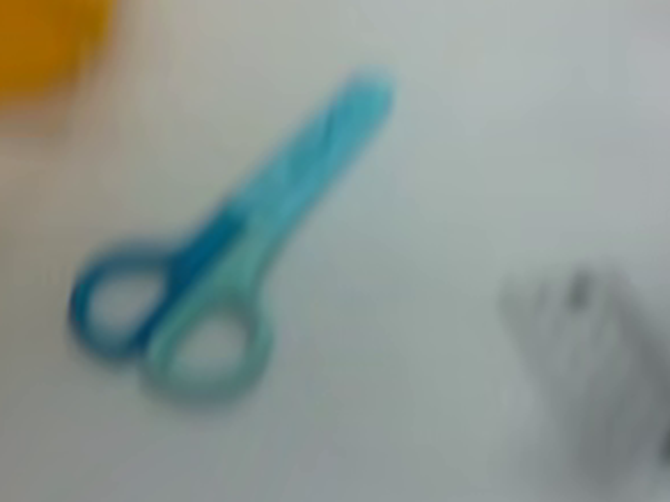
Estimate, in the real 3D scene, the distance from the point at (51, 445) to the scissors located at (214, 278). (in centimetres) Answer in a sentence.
The actual distance between the point at (51, 445) and the scissors located at (214, 278) is close to 6.1 cm.
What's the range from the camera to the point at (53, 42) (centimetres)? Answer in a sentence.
The distance between the camera and the point at (53, 42) comes out to 36.3 cm.
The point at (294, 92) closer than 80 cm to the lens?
yep
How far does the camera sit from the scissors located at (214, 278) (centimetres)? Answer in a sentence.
The scene depth at the scissors located at (214, 278) is 35.3 cm.
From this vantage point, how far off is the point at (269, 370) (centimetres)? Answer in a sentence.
The range from the camera to the point at (269, 370) is 34.3 cm.
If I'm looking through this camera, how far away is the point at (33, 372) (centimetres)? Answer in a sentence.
Relative to the camera, the point at (33, 372) sits at a depth of 33.6 cm.
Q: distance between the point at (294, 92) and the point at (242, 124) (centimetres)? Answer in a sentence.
In the real scene, the point at (294, 92) and the point at (242, 124) are separated by 2.0 cm, point to point.
